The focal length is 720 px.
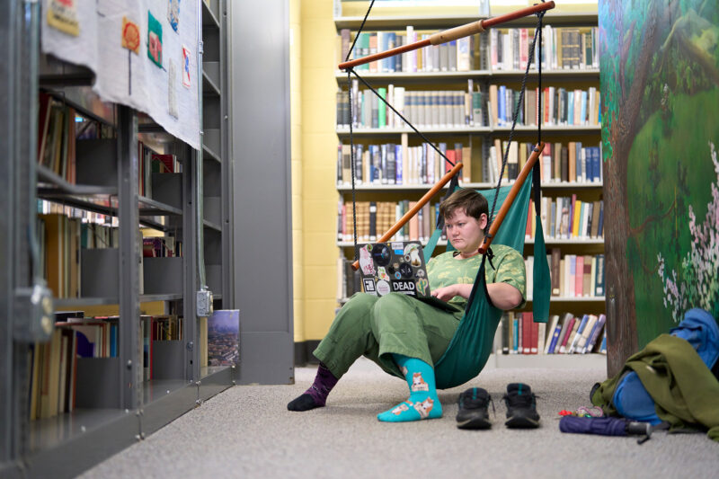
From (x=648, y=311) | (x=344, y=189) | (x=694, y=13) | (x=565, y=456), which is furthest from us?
(x=344, y=189)

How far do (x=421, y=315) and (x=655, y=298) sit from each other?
827mm

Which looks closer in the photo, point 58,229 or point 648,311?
point 58,229

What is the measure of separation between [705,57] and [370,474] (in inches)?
59.3

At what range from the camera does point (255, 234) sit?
10.8 feet

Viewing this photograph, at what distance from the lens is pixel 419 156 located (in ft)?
13.5

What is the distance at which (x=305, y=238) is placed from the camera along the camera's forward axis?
14.6 ft

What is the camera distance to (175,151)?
3035 mm

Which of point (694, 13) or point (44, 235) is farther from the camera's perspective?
point (694, 13)

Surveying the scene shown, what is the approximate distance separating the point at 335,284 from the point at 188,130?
84.4 inches

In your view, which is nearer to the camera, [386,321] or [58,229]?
[58,229]

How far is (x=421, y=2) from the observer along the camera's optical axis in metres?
4.50

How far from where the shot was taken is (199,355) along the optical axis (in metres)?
2.62

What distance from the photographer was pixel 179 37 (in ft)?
7.77

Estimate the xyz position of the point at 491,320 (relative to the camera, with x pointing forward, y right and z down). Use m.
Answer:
(2.31, 0.42, 0.26)

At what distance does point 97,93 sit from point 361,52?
2738 mm

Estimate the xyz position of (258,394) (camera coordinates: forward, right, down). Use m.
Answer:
(2.79, -0.39, 0.60)

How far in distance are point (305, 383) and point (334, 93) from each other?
1.98 m

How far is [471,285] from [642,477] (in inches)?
42.5

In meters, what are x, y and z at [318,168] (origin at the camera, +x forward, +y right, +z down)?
(4.44, -0.25, -0.44)

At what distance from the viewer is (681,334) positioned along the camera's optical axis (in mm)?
2027

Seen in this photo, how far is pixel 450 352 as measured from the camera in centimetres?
226

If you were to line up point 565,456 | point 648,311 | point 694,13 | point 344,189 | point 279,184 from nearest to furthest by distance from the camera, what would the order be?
point 565,456 → point 694,13 → point 648,311 → point 279,184 → point 344,189
